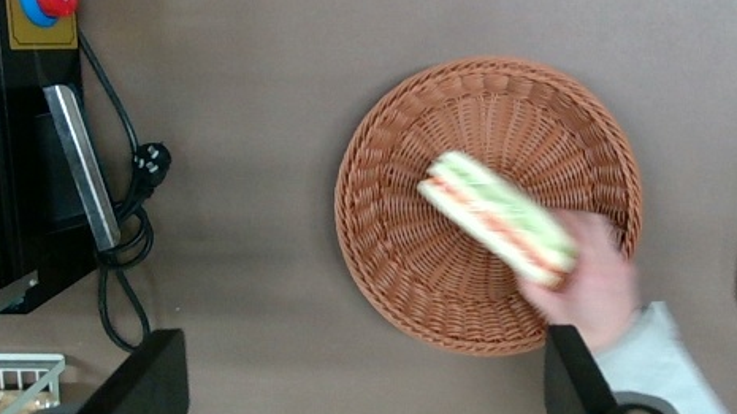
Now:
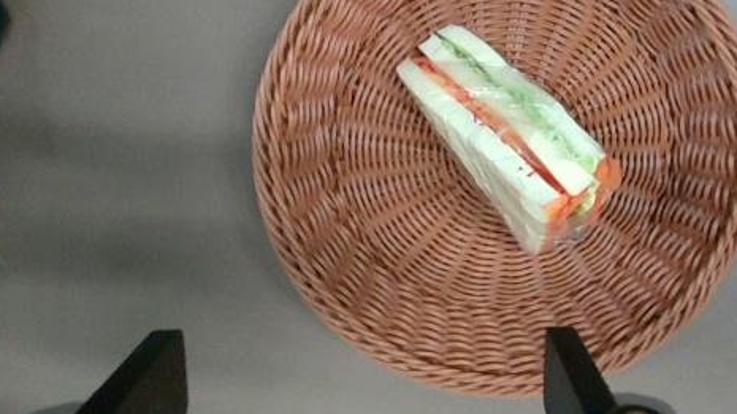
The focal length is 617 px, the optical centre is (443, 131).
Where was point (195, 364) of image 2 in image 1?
[307, 359]
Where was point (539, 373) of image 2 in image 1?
[524, 337]
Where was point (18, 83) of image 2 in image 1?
[178, 195]
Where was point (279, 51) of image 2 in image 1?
[346, 164]
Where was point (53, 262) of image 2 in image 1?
[209, 305]
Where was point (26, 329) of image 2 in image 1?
[196, 350]
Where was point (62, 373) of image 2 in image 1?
[222, 376]
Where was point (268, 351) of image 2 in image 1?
[353, 346]
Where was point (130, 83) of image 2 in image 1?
[248, 187]
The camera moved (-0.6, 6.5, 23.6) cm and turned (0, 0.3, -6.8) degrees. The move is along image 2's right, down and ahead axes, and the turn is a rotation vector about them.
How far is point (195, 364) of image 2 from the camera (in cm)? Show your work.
Same point in image 1: (307, 359)
Lens distortion: small
With the camera's turn undone = (307, 359) rotated by (0, -0.3, 6.8) degrees = (278, 341)
Disparity in x = 278 - 195 = 83 px
Pixels from centre = 278 - 443 = -165 px
Depth = (focal length * move right - pixels from centre * move ahead) / disparity = (617 * (-0.6) - (-165) * 23.6) / 83 = (-370.2 - (-3894)) / 83 = 3523.8 / 83 = 42.5 cm
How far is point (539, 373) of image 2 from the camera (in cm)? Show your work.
Same point in image 1: (524, 337)
Lens distortion: small
With the camera's turn undone = (524, 337) rotated by (0, -0.3, 6.8) degrees = (496, 345)
Disparity in x = 496 - 539 = -43 px
Pixels from centre = 496 - 443 = 53 px
Depth = (focal length * move right - pixels from centre * move ahead) / disparity = (617 * (-0.6) - 53 * 23.6) / (-43) = (-370.2 - 1250.8) / (-43) = -1621 / (-43) = 37.7 cm
